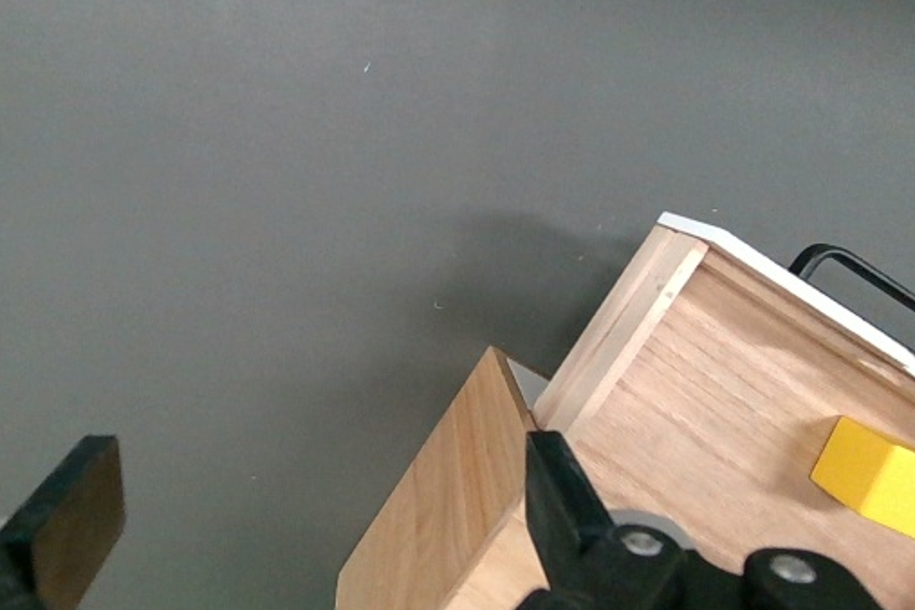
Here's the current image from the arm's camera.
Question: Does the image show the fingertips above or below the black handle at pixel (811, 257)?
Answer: Below.

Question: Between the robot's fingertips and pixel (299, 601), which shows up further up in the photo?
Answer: The robot's fingertips.

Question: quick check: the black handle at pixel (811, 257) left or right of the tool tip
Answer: Right.

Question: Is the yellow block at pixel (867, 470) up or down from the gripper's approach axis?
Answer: Down.

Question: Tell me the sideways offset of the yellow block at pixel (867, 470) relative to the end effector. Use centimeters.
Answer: 31.8 cm right.

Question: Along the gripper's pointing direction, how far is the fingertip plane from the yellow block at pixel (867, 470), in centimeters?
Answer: 25.6 cm.

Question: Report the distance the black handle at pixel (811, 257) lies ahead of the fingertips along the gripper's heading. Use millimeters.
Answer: 262 mm.

